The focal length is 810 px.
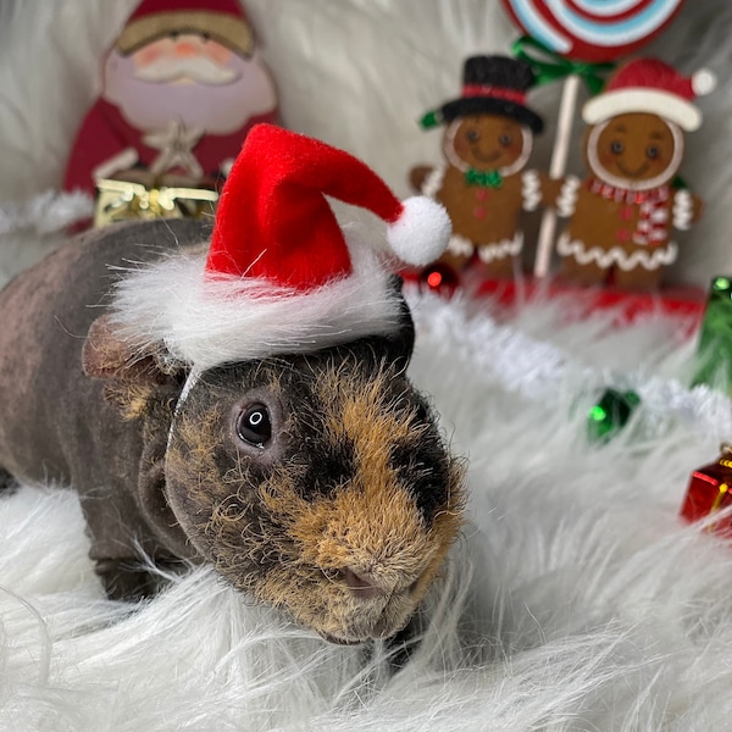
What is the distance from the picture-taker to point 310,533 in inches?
9.0

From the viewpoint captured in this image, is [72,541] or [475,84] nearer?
[72,541]

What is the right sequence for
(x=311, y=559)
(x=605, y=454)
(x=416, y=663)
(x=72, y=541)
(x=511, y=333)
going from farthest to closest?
(x=511, y=333)
(x=605, y=454)
(x=72, y=541)
(x=416, y=663)
(x=311, y=559)

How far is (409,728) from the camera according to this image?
0.88 ft

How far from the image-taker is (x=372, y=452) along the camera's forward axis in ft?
0.77

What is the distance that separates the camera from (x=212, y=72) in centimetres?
67

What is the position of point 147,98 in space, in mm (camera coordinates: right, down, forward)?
(-183, -224, 675)

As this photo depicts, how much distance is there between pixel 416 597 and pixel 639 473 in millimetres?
276

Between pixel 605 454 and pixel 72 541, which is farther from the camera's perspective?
pixel 605 454

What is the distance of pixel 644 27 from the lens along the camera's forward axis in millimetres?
597

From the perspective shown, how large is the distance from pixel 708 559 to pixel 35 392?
1.04 ft

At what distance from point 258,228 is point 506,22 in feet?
1.70

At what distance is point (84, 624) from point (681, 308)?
51 cm

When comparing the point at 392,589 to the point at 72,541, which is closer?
the point at 392,589

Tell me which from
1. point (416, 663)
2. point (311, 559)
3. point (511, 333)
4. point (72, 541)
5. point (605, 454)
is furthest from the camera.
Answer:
point (511, 333)

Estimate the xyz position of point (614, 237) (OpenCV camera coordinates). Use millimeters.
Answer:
(199, -103, 648)

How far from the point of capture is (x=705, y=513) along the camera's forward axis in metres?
0.41

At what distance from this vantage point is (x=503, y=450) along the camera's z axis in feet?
1.57

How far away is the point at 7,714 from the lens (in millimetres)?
247

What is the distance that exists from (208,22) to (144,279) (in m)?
0.47

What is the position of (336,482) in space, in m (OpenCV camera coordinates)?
(-0.01, 0.03, 0.23)

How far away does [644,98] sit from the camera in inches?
23.4

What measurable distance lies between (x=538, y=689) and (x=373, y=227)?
178mm
